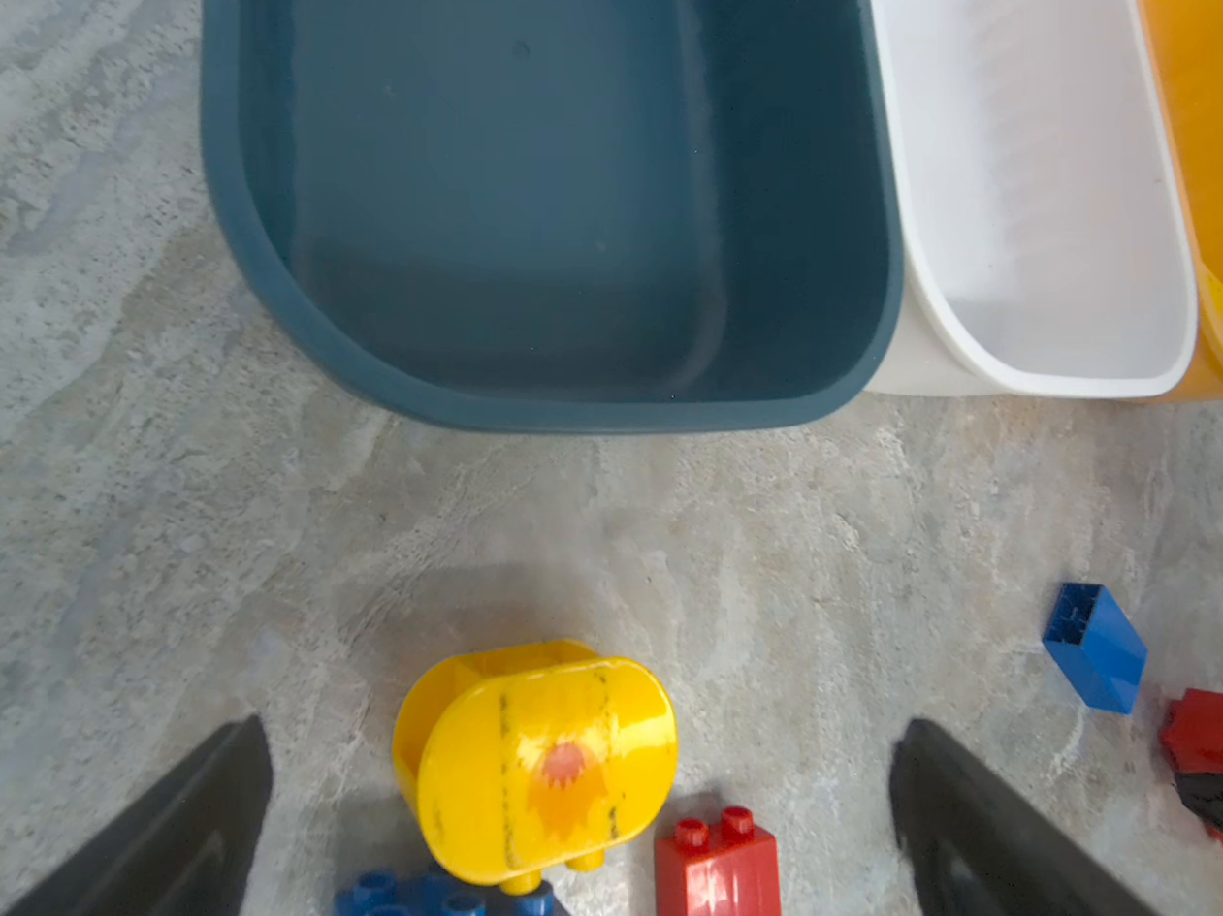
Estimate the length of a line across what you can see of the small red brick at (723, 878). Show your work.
Physical span ≈ 3.5 cm
Opposite edges: (656, 882), (779, 876)
Apparent span = √((779 - 656)² + (882 - 876)²) = 123 px
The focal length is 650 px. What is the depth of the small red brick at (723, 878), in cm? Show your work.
Distance from the camera = focal length × physical span / apparent span = 650 × 3.5 / 123 = 18.5 cm
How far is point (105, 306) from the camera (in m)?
0.151
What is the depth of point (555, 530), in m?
0.190
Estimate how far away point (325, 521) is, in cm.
16.3
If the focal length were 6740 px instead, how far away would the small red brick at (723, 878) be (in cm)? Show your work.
Distance from the camera = focal length × physical span / apparent span = 6740 × 3.5 / 123 = 191.8 cm
